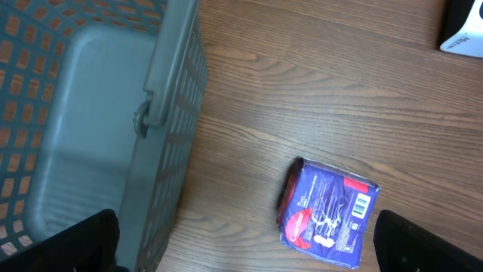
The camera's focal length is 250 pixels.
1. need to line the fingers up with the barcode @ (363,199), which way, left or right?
right
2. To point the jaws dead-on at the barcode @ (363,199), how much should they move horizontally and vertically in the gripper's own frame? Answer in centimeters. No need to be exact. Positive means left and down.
[-17, 16]
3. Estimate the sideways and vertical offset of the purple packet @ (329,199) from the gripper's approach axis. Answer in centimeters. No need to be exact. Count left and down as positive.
[-12, 16]
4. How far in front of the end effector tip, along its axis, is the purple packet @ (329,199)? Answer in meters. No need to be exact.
0.20
